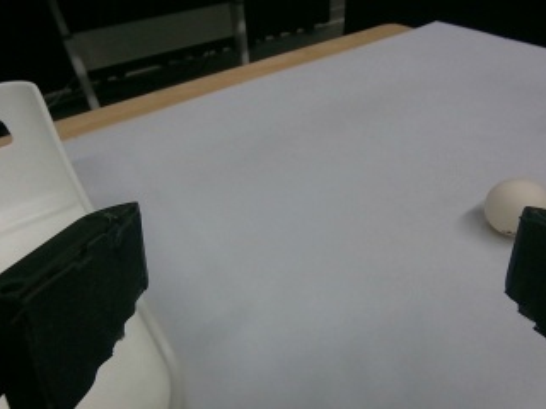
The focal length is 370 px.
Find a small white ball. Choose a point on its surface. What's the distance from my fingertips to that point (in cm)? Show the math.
Where the fingertips would meet: pixel (323, 229), depth: about 11.4 cm
Small white ball: pixel (516, 193), depth: about 24.2 cm
Ahead = object depth - fingertip depth = 24.2 - 11.4 = 12.8 cm
Right of the fingertips: about 13.8 cm
Down from the fingertips: about -1.5 cm
Distance = sqrt(ahead^2 + right^2 + down^2) = sqrt(12.8^2 + 13.8^2 + (-1.5)^2) = 18.9 cm
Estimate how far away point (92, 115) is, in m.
0.45
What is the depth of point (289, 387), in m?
0.19
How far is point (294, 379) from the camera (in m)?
0.19
